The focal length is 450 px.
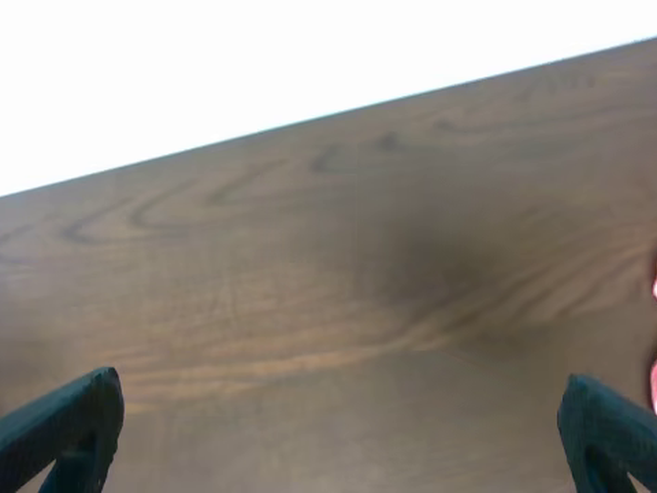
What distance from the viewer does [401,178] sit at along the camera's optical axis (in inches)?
20.87

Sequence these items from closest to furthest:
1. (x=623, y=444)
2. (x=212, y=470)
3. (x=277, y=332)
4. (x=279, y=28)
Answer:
(x=623, y=444) < (x=212, y=470) < (x=277, y=332) < (x=279, y=28)

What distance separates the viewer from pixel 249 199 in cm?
55.6

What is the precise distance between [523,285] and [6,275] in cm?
60.8

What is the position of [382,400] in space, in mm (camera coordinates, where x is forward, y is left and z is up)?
(401, -49, -139)

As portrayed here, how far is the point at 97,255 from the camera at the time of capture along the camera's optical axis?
1.810 feet

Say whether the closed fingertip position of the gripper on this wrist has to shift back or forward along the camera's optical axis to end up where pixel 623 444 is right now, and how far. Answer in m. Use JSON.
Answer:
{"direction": "back", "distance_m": 0.021}

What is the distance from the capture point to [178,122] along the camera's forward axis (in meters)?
0.586

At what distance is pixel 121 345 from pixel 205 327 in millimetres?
95

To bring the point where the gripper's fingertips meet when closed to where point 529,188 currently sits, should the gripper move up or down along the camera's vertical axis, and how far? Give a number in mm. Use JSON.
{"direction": "up", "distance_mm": 100}

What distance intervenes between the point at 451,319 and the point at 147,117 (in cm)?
44.6

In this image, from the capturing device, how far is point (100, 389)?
88 mm

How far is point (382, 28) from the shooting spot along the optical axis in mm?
516

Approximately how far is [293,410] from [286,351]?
0.057 metres

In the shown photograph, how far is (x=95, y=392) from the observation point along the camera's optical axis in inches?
3.40

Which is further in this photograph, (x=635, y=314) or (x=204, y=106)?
(x=204, y=106)

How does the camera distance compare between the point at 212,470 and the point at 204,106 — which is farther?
the point at 204,106

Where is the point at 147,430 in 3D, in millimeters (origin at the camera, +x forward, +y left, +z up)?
(426, 172, -175)

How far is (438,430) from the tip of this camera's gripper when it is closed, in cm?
32.4

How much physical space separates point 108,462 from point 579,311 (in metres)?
0.425

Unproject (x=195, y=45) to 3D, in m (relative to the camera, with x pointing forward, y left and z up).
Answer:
(0.501, 0.150, 0.226)

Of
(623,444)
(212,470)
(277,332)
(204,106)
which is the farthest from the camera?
(204,106)

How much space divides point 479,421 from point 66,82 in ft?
1.856

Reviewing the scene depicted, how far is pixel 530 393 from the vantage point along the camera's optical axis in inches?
14.98

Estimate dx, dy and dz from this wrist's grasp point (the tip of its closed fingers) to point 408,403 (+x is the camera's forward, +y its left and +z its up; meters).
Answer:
(0.300, -0.069, -0.106)

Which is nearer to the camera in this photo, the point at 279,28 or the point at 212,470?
the point at 212,470

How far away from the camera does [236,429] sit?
41.1cm
